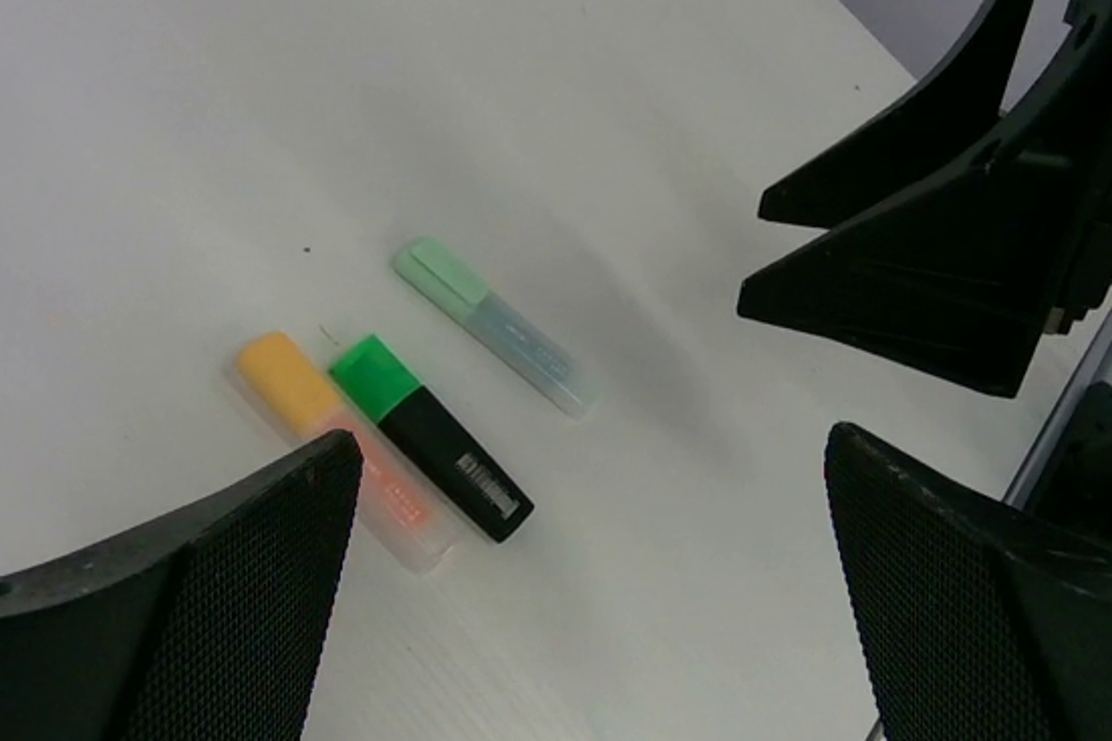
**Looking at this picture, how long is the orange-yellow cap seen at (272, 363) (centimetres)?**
4.3 cm

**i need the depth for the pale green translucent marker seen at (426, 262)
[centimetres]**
37.3 cm

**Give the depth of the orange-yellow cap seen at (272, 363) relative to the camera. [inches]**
12.5 in

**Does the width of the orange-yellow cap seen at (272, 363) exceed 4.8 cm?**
No

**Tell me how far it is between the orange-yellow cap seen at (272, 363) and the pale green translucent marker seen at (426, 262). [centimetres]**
8.8 cm

